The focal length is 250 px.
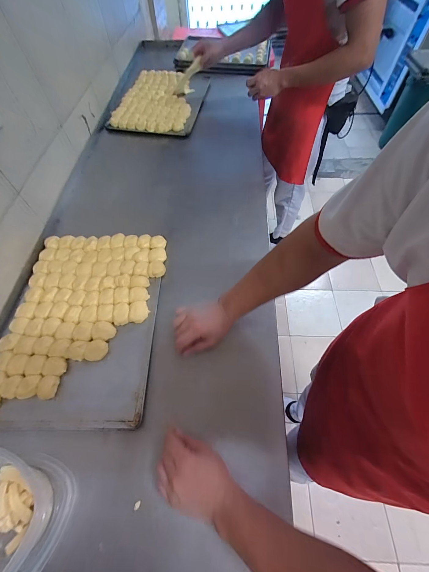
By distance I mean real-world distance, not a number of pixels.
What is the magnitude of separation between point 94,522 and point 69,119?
3.418 ft

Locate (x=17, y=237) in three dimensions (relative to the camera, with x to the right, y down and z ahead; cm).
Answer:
(-48.1, -11.9, 60.1)

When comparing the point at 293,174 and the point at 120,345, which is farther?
the point at 293,174

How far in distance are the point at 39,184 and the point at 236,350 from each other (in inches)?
28.96

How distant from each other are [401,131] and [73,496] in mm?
658

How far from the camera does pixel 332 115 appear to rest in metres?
0.937

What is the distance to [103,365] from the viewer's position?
50.2 cm

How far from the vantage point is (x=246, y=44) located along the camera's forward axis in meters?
1.041

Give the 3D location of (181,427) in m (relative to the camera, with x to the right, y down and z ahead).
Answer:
(-0.060, 0.262, 0.453)

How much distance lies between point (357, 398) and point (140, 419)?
387 millimetres

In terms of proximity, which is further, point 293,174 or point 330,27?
point 293,174

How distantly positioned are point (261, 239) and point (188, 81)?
933mm

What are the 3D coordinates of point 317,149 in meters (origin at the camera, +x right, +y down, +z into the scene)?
(0.432, -0.572, 1.030)

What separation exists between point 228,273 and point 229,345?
18.9cm

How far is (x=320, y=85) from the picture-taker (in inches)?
32.54

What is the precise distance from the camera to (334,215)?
12.17 inches

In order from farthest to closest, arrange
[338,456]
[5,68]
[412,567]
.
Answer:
[412,567], [5,68], [338,456]

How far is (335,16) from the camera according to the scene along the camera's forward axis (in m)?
0.674

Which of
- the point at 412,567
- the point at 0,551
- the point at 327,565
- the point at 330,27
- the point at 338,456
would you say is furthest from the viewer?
the point at 412,567

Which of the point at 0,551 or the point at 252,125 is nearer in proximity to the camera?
the point at 0,551

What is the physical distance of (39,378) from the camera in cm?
47.7

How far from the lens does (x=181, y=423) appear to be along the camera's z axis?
0.456m

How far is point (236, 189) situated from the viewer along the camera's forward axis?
31.10 inches
